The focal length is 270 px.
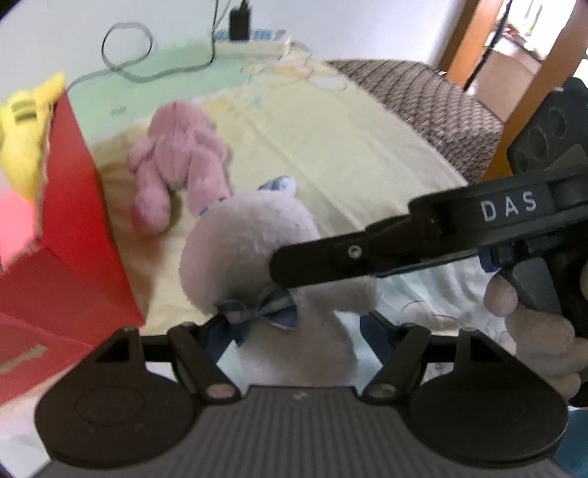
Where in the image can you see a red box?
[66, 235]

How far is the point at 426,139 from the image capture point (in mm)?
571

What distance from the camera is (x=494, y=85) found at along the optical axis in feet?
4.957

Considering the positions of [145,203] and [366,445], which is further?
[145,203]

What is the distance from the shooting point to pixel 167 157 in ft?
0.698

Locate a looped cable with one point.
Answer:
(125,55)

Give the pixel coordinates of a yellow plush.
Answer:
[26,140]

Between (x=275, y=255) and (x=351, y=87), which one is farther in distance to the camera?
(x=351, y=87)

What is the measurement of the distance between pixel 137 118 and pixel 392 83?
72.4 centimetres

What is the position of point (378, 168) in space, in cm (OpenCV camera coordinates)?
(8.8, -8.8, 29.9)

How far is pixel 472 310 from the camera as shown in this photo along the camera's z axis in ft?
0.729

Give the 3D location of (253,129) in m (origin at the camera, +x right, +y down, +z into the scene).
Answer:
(-0.058, -0.138, 0.304)

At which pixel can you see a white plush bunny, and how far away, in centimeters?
[254,243], 11.5 centimeters

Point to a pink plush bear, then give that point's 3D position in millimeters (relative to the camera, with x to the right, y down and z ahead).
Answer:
(184, 162), at (-104, -73, 217)

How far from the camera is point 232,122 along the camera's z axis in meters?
0.308

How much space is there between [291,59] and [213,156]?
1.109 ft

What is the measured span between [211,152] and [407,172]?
0.728 feet

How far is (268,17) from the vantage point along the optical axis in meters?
0.500

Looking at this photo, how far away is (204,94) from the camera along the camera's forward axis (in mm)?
336

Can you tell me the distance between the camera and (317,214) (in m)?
0.252

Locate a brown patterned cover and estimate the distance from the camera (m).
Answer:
(434, 99), 0.710 m

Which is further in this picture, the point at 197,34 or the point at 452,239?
the point at 197,34
